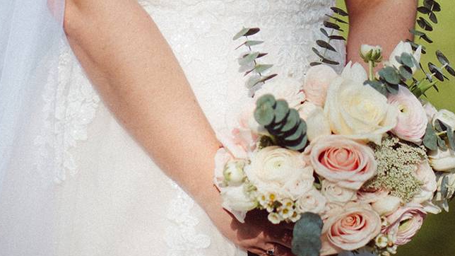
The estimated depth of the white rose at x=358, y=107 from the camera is 1.50m.
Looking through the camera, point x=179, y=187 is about 1.62m away.
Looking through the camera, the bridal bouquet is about 1.48m away.
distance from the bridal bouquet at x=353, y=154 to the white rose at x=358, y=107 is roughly 0.06m
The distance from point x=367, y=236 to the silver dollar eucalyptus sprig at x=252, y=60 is 0.27m.
